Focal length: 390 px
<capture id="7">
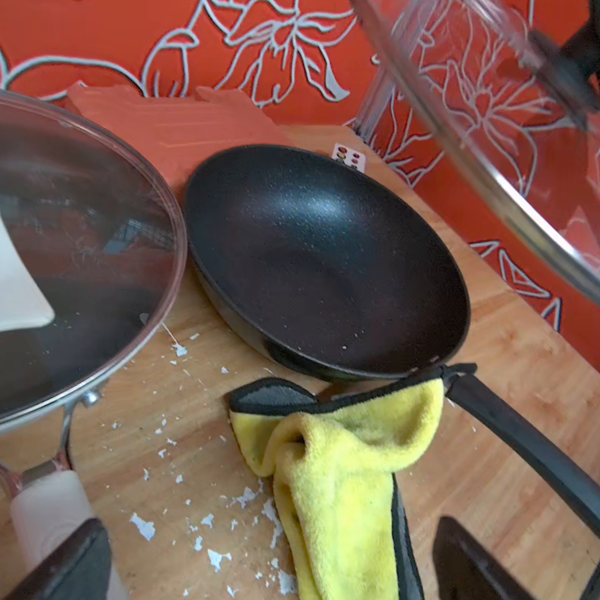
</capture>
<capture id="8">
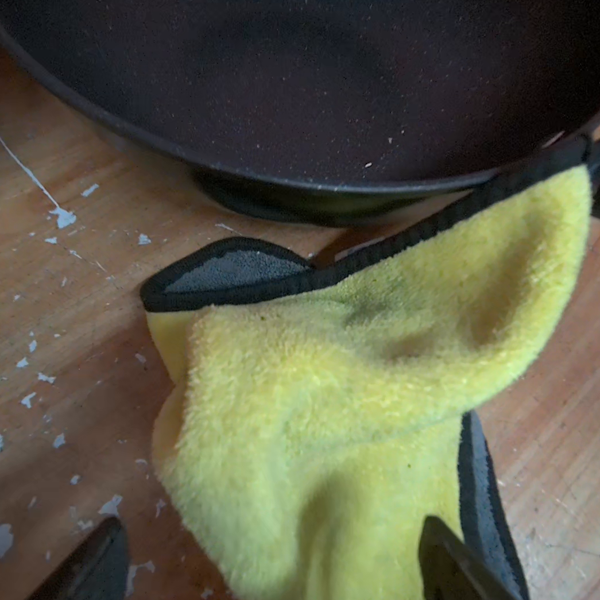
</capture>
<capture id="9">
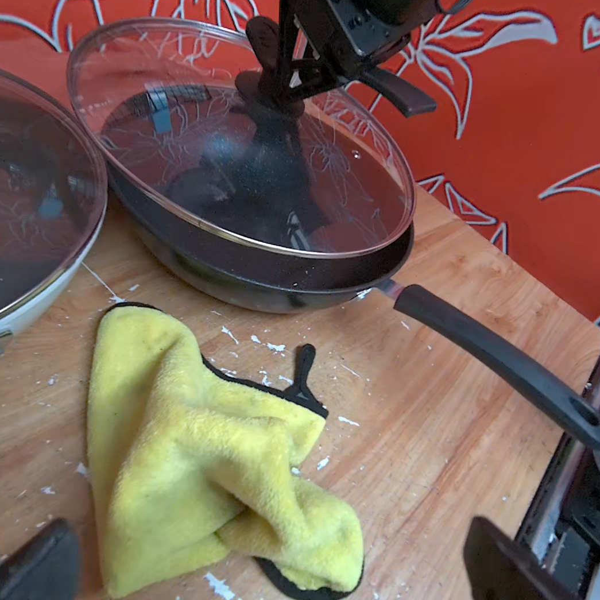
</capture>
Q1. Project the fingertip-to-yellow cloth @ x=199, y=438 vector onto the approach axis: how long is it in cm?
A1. 8.5

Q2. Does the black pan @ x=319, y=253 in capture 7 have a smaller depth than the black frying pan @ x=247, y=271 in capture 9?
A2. nope

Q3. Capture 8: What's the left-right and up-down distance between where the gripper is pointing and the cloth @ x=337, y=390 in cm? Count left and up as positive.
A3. -2.1, +1.6

